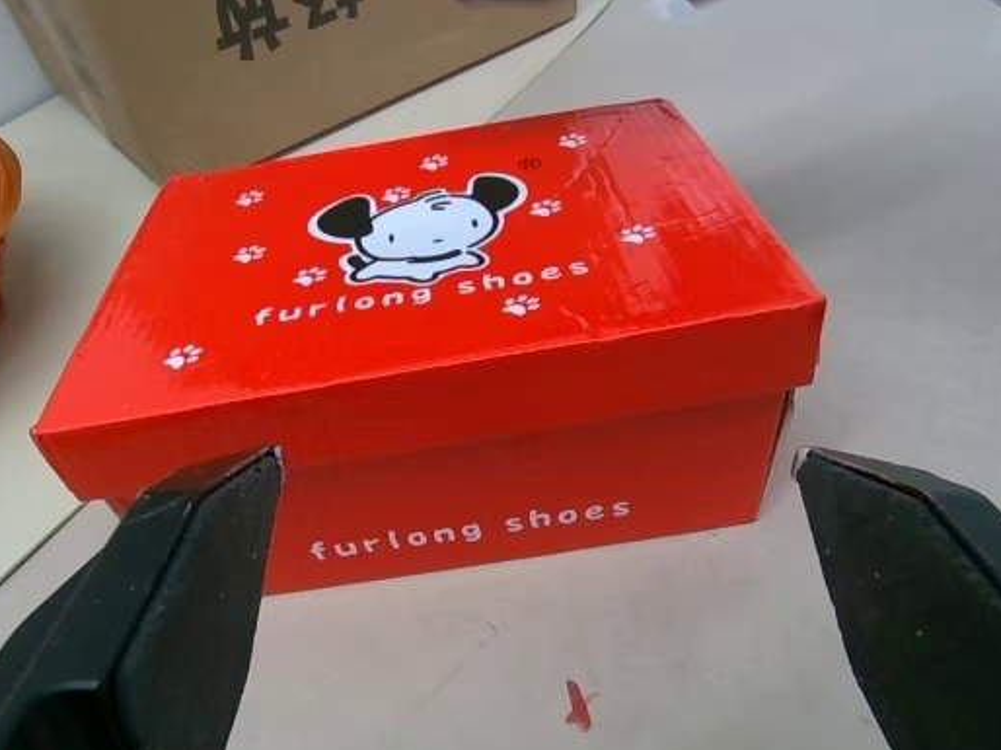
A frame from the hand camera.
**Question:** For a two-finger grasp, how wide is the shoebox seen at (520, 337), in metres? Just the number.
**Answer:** 0.205

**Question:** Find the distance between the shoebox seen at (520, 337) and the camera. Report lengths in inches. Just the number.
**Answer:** 7.7

